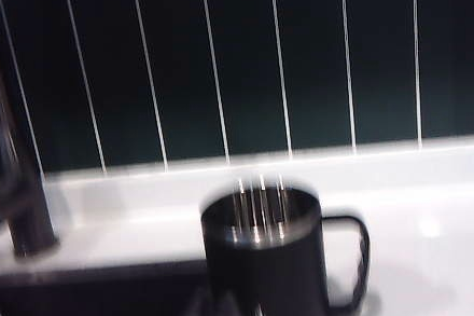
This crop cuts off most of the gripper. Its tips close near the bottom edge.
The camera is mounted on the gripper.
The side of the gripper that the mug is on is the right.
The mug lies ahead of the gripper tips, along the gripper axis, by 0.153m.
